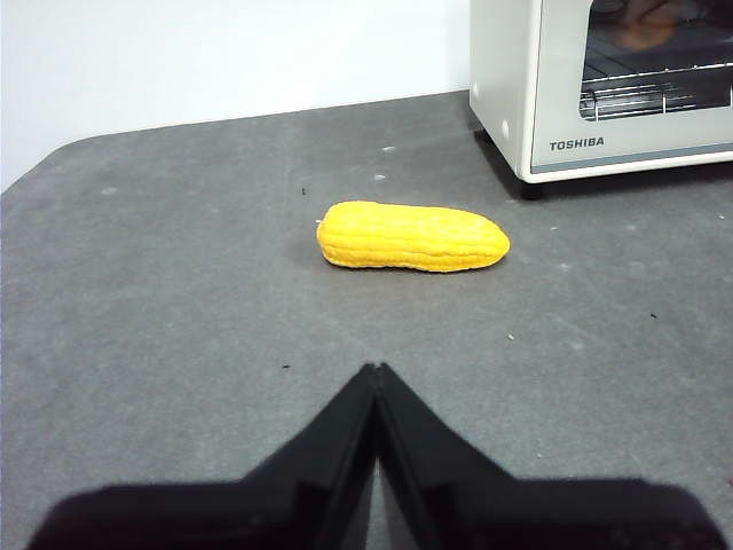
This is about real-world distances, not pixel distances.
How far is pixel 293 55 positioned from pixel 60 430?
0.575 m

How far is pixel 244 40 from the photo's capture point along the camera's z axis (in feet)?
2.267

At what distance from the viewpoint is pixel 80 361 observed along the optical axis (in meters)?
0.328

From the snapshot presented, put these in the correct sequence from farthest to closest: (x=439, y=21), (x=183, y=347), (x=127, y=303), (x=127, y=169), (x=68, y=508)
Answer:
(x=439, y=21) → (x=127, y=169) → (x=127, y=303) → (x=183, y=347) → (x=68, y=508)

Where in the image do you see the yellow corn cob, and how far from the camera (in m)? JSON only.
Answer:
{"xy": [412, 235], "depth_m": 0.355}

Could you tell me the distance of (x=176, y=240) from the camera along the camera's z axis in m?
0.449

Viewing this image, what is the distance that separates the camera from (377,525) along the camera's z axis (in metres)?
0.222

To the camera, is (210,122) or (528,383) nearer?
(528,383)

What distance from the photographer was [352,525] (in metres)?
0.091

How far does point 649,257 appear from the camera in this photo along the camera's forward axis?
35.7 centimetres

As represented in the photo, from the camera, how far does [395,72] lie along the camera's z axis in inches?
28.76

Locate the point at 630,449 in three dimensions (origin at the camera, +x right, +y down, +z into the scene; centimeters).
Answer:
(11.6, 7.9, 23.7)

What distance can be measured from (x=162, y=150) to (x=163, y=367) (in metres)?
0.419

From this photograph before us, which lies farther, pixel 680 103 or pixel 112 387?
pixel 680 103

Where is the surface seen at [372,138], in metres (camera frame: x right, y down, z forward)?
(-0.003, -0.163, 0.615)

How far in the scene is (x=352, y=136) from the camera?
627 mm

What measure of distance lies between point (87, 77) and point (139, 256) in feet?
1.330

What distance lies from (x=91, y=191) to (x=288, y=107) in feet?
0.981

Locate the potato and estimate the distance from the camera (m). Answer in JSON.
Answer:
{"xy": [645, 25], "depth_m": 0.351}
